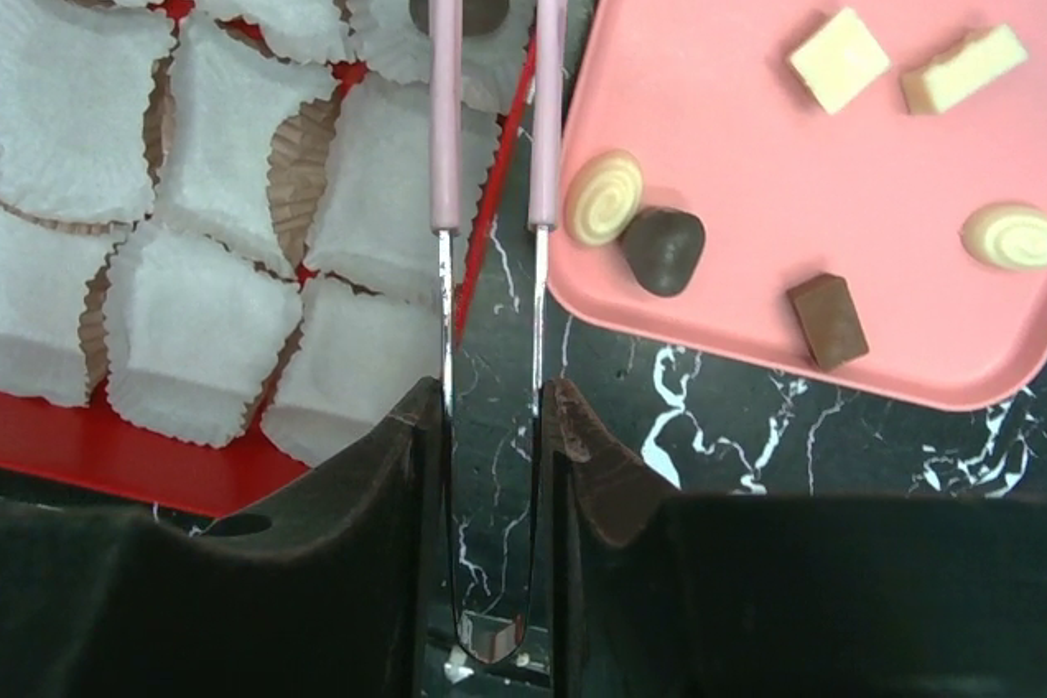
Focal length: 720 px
Input: Looking at the picture, what's the actual width of the dark chocolate seen at x=665, y=236? Tell me briefly.
Output: 30 mm
Input: Does the pink tray seen at x=840, y=195 or the tweezers seen at x=486, y=647 sit farther from the camera? Tell me briefly.
Output: Looks like the tweezers.
